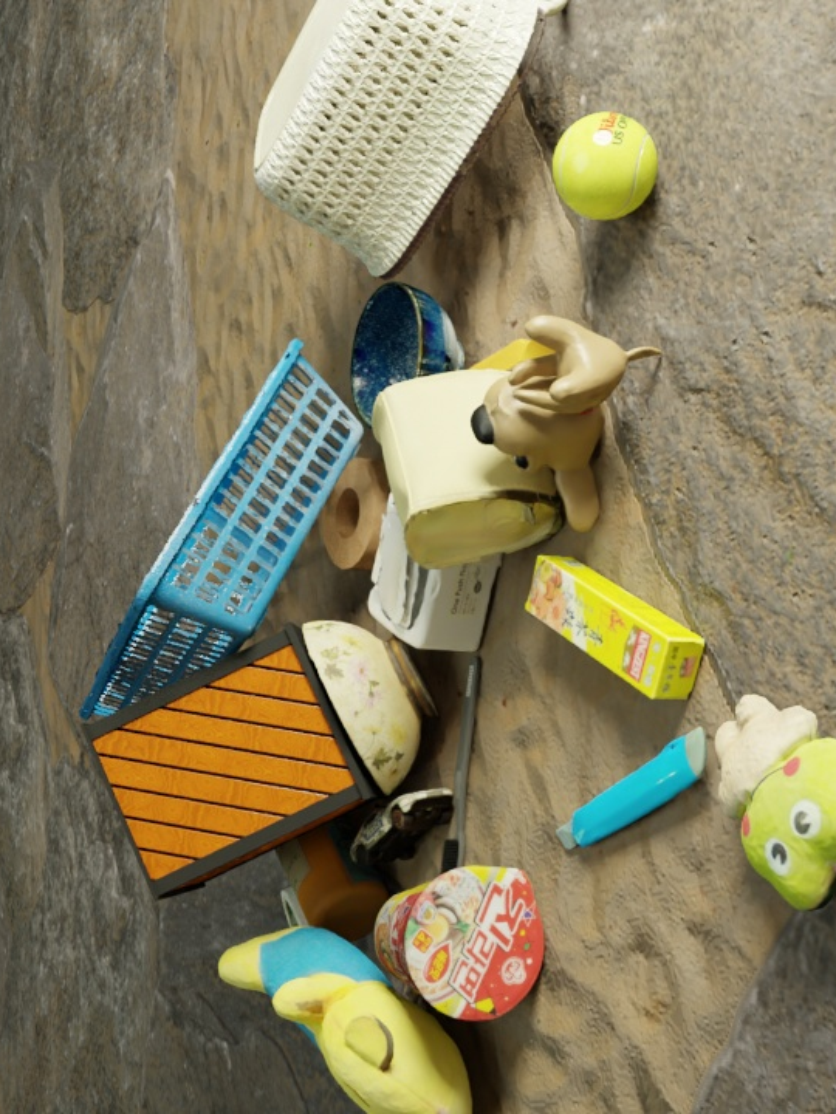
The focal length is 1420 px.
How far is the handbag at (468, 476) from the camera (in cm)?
97.5
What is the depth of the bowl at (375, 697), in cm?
107.8
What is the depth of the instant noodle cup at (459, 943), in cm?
98.8
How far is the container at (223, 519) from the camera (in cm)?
119.1
